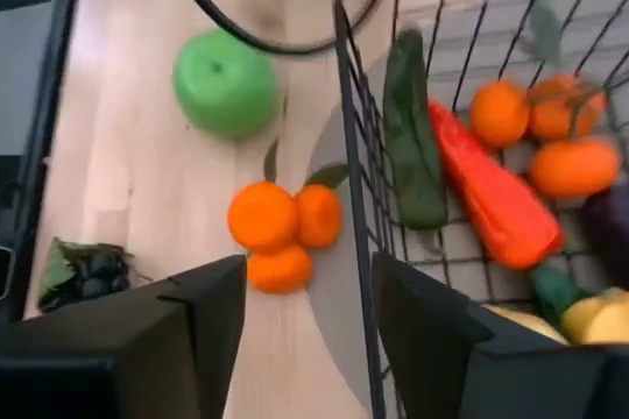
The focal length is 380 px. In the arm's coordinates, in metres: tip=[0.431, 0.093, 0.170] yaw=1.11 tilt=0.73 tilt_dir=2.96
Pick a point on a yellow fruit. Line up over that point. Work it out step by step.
Yellow fruit: pixel (589, 317)
Where the gripper would land: (347, 312)
Offset right in the image ≈ 0.122 m
Offset up in the image ≈ -0.008 m
Image right, in the arm's axes = (cos(yaw), sin(yaw)) = (cos(1.11), sin(1.11)) = (0.445, 0.896)
Image up, in the arm's axes = (-sin(yaw), cos(yaw)) = (-0.896, 0.445)
Move = offset right * image right + offset up * image up = 0.122 * (0.445, 0.896) + (-0.008) * (-0.896, 0.445) = (0.061, 0.106) m
New position = tip + move = (0.431, 0.093) + (0.061, 0.106) = (0.492, 0.199) m
Length of the move = sqrt(0.061^2 + 0.106^2) = 0.122 m
Lined up to begin with (within 0.02 m)? 0.122 >= 0.02, so no
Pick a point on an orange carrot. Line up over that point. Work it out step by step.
Orange carrot: pixel (496, 199)
Where the gripper would land: (347, 312)
Offset right in the image ≈ 0.091 m
Offset up in the image ≈ 0.059 m
Image right, in the arm's axes = (cos(yaw), sin(yaw)) = (cos(1.11), sin(1.11)) = (0.445, 0.896)
Image up, in the arm's axes = (-sin(yaw), cos(yaw)) = (-0.896, 0.445)
Move = offset right * image right + offset up * image up = 0.091 * (0.445, 0.896) + 0.059 * (-0.896, 0.445) = (-0.012, 0.108) m
New position = tip + move = (0.431, 0.093) + (-0.012, 0.108) = (0.419, 0.201) m
Length of the move = sqrt((-0.012)^2 + 0.108^2) = 0.109 m
Lined up to begin with (within 0.02 m)? 0.109 >= 0.02, so no
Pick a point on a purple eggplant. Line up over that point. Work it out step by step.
Purple eggplant: pixel (614, 219)
Where the gripper would land: (347, 312)
Offset right in the image ≈ 0.151 m
Offset up in the image ≈ 0.046 m
Image right, in the arm's axes = (cos(yaw), sin(yaw)) = (cos(1.11), sin(1.11)) = (0.445, 0.896)
Image up, in the arm's axes = (-sin(yaw), cos(yaw)) = (-0.896, 0.445)
Move = offset right * image right + offset up * image up = 0.151 * (0.445, 0.896) + 0.046 * (-0.896, 0.445) = (0.026, 0.156) m
New position = tip + move = (0.431, 0.093) + (0.026, 0.156) = (0.457, 0.249) m
Length of the move = sqrt(0.026^2 + 0.156^2) = 0.158 m
Lined up to begin with (within 0.02 m)? 0.158 >= 0.02, so no
